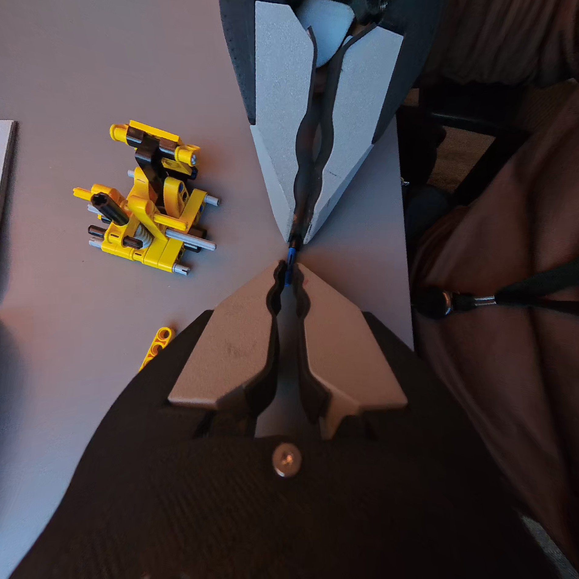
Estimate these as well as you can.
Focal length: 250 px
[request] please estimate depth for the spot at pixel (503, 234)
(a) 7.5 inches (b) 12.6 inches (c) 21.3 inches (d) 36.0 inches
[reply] (a)
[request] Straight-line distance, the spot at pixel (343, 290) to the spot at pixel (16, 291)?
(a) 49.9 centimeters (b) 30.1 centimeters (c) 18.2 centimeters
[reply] (c)
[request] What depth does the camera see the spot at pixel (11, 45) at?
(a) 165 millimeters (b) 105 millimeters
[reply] (a)
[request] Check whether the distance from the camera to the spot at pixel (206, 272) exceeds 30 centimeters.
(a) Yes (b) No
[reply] (b)
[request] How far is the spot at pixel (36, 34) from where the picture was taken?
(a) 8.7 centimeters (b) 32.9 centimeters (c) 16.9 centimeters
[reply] (c)
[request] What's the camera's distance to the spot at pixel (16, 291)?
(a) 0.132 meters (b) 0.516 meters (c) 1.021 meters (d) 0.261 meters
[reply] (a)
